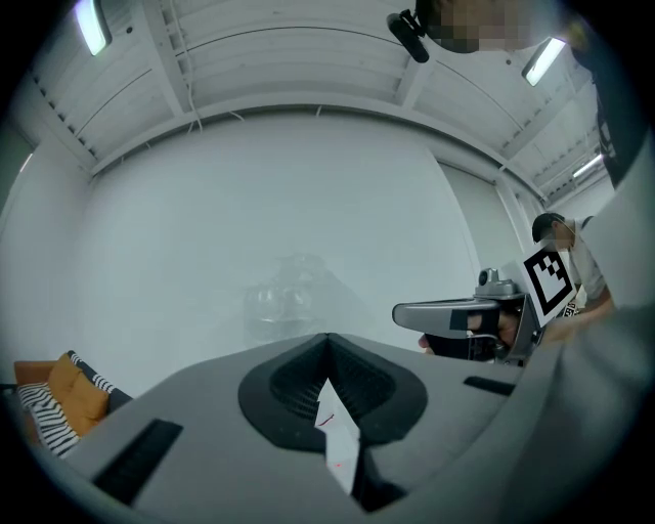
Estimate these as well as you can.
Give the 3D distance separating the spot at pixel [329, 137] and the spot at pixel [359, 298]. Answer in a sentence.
The Euclidean distance from the spot at pixel [329, 137] to the spot at pixel [359, 298] measures 1055 millimetres.
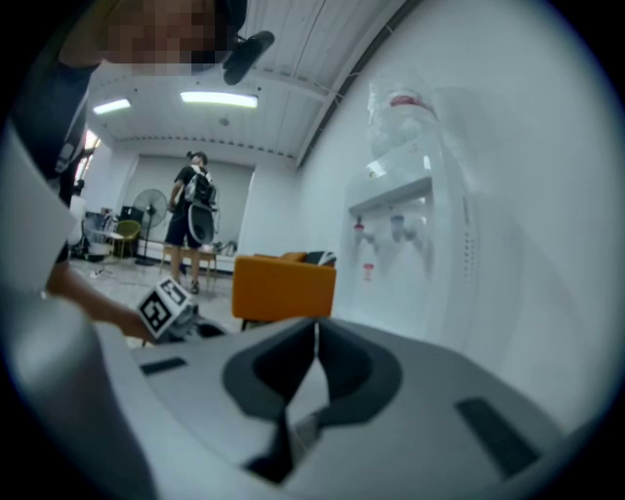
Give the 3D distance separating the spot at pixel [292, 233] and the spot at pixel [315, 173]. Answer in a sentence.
The Euclidean distance from the spot at pixel [292, 233] to the spot at pixel [315, 173] measures 1455 millimetres.
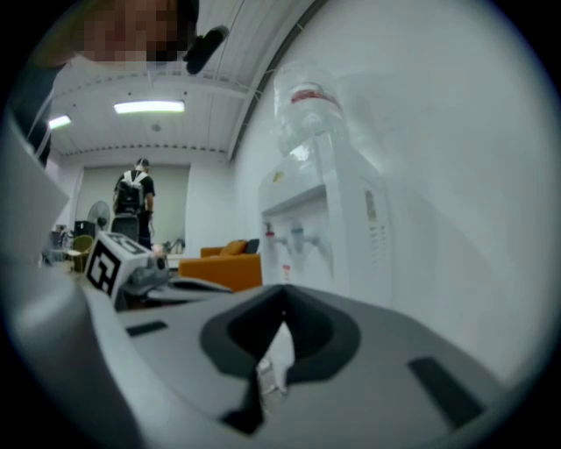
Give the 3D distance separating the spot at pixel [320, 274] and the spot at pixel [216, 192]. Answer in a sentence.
The Euclidean distance from the spot at pixel [320, 274] to the spot at pixel [216, 192] measures 3224 millimetres.
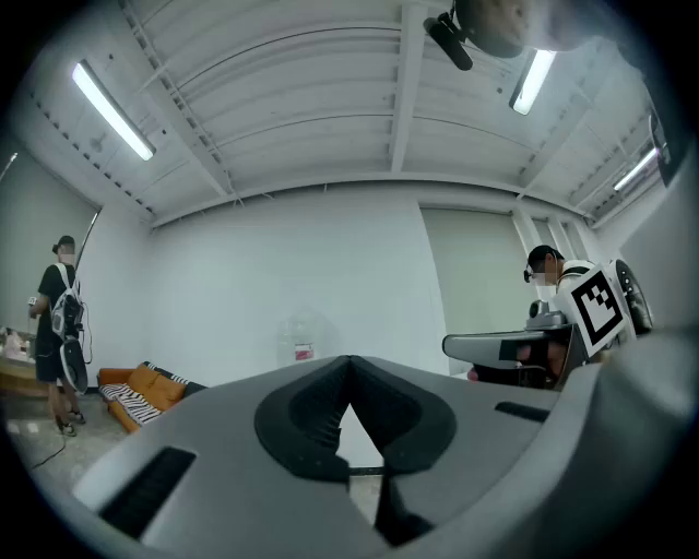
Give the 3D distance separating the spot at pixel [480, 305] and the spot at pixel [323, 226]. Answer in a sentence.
The Euclidean distance from the spot at pixel [480, 305] to the spot at pixel [323, 226] measures 1675 millimetres.
